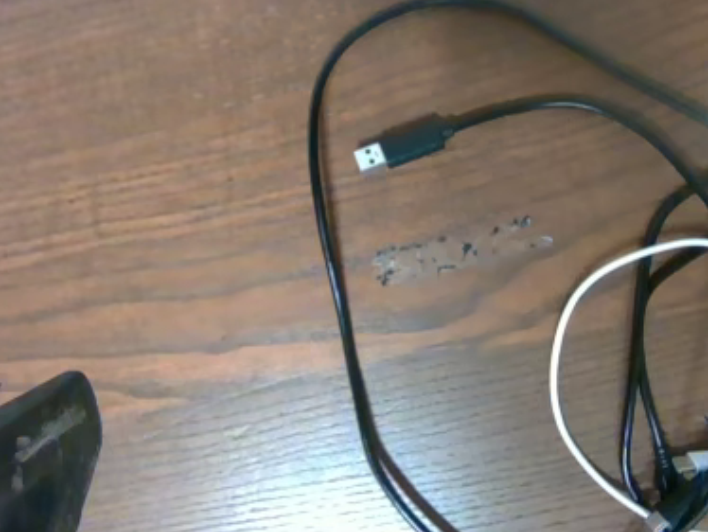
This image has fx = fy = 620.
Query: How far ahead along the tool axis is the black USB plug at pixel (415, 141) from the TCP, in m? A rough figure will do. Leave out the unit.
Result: 0.20
